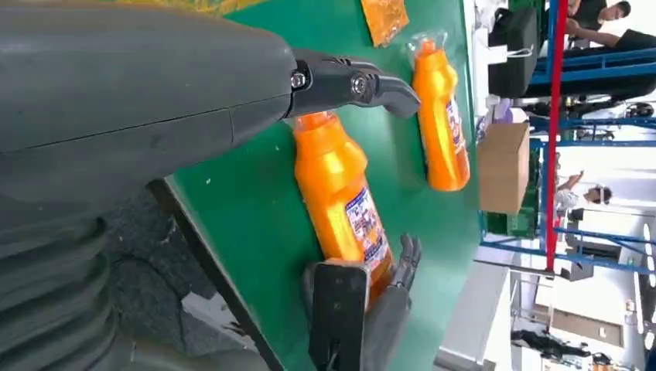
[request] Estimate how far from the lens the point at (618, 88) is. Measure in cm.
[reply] 185.0 cm
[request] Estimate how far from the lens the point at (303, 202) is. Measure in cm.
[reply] 37.2 cm
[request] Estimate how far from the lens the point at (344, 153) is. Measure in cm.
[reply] 33.7 cm
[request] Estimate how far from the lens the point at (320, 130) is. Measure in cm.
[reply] 32.0 cm
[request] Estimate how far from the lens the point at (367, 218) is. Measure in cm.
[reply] 38.1 cm
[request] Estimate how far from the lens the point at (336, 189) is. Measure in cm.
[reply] 33.8 cm
